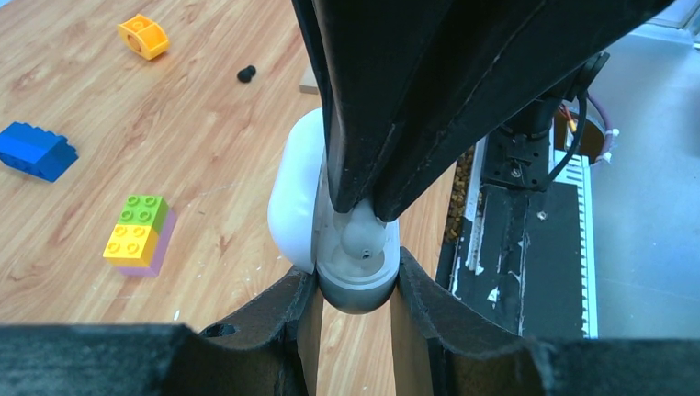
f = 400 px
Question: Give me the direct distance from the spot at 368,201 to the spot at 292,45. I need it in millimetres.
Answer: 518

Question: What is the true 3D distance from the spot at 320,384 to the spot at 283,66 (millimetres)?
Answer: 401

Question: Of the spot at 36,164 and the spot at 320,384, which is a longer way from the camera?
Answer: spot at 36,164

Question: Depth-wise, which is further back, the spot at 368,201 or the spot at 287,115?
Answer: spot at 287,115

